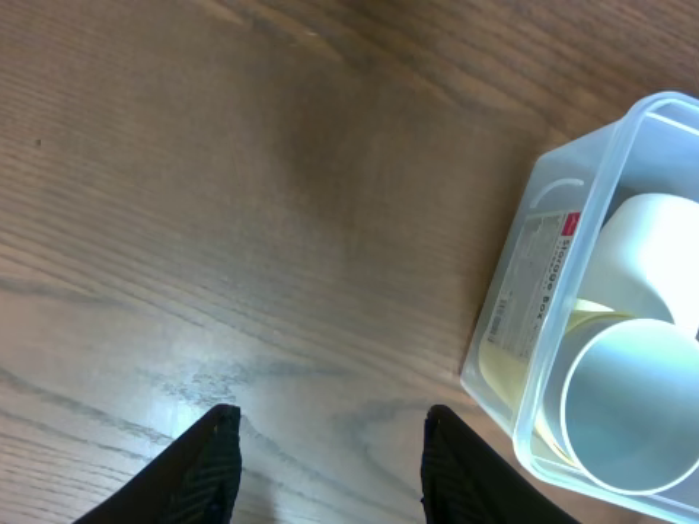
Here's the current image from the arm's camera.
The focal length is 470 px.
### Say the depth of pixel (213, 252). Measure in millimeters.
284 mm

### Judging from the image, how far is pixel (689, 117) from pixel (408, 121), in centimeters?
14.3 cm

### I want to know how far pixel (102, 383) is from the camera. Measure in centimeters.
27.6 cm

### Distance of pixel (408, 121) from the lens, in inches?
11.8 in

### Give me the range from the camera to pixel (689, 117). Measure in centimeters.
21.9 cm

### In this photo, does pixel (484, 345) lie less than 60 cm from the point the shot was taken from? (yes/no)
yes

